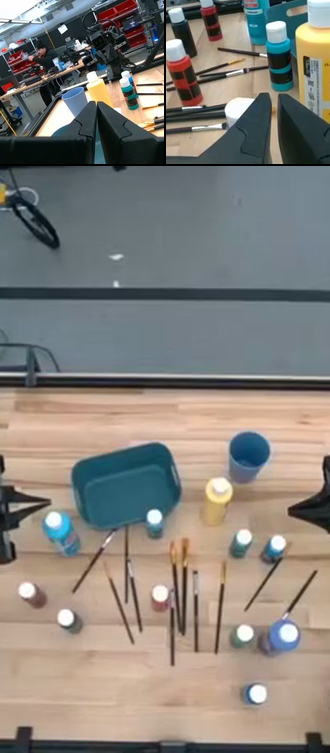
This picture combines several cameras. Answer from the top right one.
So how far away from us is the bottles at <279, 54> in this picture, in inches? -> 13.4
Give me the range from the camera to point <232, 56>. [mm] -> 500
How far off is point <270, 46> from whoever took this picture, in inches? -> 13.4
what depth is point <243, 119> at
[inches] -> 3.1
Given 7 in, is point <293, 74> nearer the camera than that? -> no
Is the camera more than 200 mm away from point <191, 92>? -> yes
